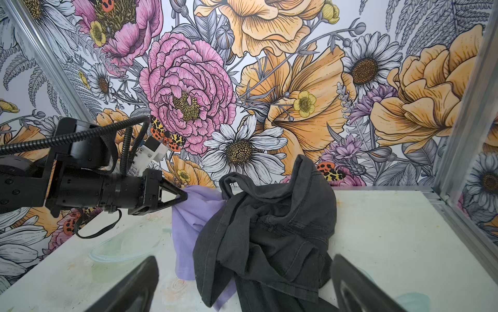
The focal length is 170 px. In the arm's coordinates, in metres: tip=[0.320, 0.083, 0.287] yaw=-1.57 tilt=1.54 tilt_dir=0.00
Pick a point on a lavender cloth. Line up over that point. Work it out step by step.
Lavender cloth: pixel (192, 212)
Spot straight below the gripper: below the picture
Offset right in the picture ≈ -0.145 m
Offset up in the picture ≈ 0.238 m
Picture right, in the arm's axes = (cos(yaw), sin(yaw)) = (cos(-1.57), sin(-1.57)) = (0.001, -1.000)
Picture up, in the arm's axes = (-sin(yaw), cos(yaw)) = (1.000, 0.001)
Move = offset right × picture right + offset up × picture up = -0.145 × (0.001, -1.000) + 0.238 × (1.000, 0.001) = (0.238, 0.145) m
New position = tip + move = (0.320, 0.083) + (0.238, 0.145) = (0.558, 0.228) m
Length of the move = √(0.238² + 0.145²) = 0.279 m
Lined up before the move (within 0.02 m)? 0.279 ≥ 0.02, so no
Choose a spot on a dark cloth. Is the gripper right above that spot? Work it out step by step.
Dark cloth: pixel (261, 242)
Spot straight below the gripper: below the picture
Offset right in the picture ≈ -0.004 m
Offset up in the picture ≈ 0.176 m
Picture right, in the arm's axes = (cos(yaw), sin(yaw)) = (cos(-1.57), sin(-1.57)) = (0.001, -1.000)
Picture up, in the arm's axes = (-sin(yaw), cos(yaw)) = (1.000, 0.001)
Move = offset right × picture right + offset up × picture up = -0.004 × (0.001, -1.000) + 0.176 × (1.000, 0.001) = (0.176, 0.004) m
New position = tip + move = (0.320, 0.083) + (0.176, 0.004) = (0.496, 0.087) m
Length of the move = √(0.176² + 0.004²) = 0.176 m
Lined up (within 0.02 m)? 0.176 ≥ 0.02, so no
